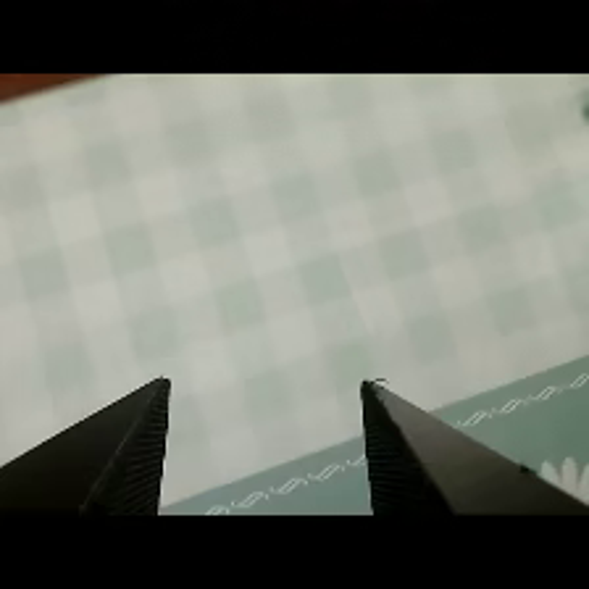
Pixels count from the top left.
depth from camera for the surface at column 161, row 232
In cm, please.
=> 54.5 cm.
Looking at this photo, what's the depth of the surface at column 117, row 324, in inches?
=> 20.9 in.
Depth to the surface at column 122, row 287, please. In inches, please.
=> 21.1 in.
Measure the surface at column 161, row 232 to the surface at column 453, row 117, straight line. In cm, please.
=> 28.5 cm.
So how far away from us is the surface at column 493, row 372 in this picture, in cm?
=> 55.2 cm.
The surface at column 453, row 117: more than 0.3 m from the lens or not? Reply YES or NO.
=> YES.
